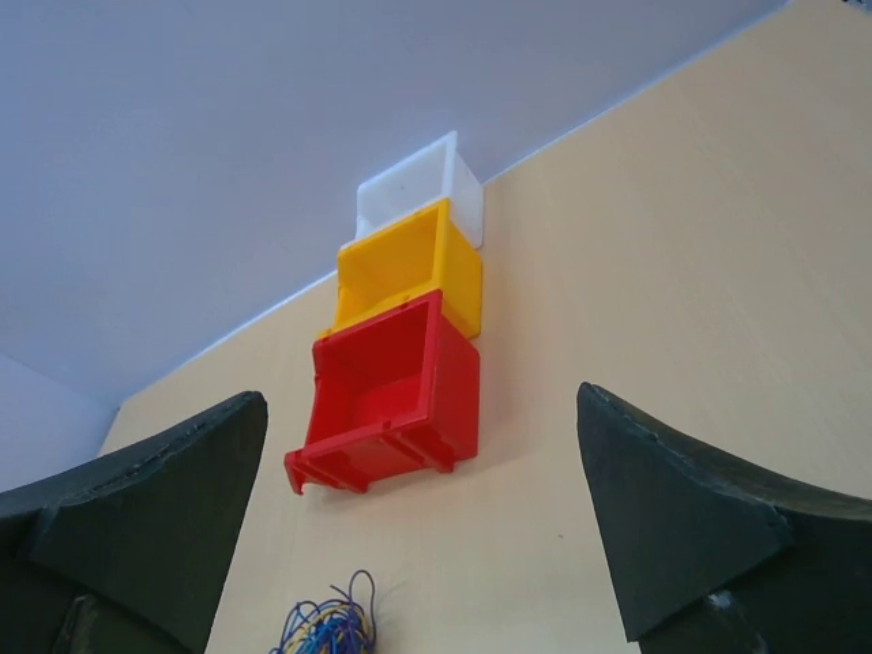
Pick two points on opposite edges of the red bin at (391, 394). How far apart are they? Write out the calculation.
Physical size ≈ 12.9 cm
Opposite edges: (361, 323), (397, 474)
Apparent size = √((397 − 361)² + (474 − 323)²) = 155 px
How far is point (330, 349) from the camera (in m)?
0.487
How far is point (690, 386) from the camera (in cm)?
34.4
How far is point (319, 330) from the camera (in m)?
0.669
